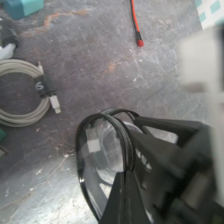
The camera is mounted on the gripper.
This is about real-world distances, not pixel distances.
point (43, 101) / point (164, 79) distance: 255 millimetres.
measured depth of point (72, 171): 181 millimetres.
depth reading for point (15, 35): 162 millimetres.
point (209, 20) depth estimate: 440 millimetres.
